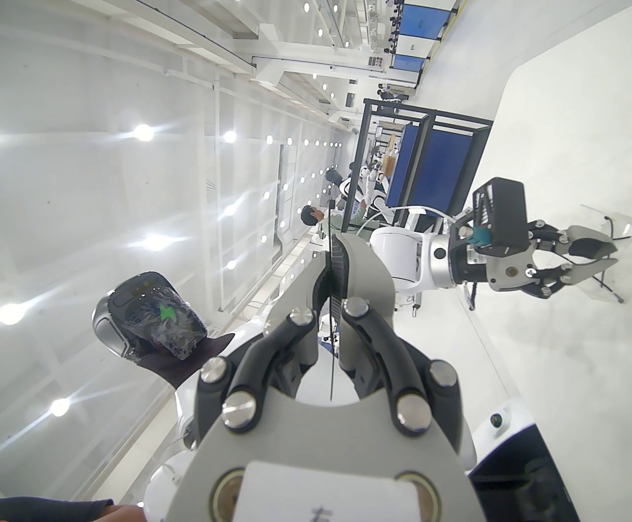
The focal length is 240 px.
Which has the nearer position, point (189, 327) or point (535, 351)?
point (535, 351)

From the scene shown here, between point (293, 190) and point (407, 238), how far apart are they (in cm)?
701.3

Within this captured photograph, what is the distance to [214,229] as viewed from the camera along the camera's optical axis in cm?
472.0

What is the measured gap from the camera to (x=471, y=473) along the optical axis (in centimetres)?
76.2

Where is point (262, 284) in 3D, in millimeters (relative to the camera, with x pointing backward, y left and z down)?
(-6522, 1605, 940)

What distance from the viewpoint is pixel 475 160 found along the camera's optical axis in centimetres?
140.7

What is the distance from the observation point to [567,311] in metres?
0.318

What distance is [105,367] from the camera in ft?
10.554

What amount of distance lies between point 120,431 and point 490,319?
547.3 cm

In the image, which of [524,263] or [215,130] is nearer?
[524,263]

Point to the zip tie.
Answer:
(331,381)

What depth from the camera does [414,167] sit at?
142.8 centimetres

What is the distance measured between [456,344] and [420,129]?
65.75 inches

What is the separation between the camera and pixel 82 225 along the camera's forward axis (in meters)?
2.725

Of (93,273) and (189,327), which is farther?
(93,273)

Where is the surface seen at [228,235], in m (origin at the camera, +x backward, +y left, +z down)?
(-5.157, 2.030, -0.340)

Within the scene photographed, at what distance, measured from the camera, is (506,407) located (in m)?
0.762

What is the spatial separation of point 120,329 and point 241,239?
5334mm
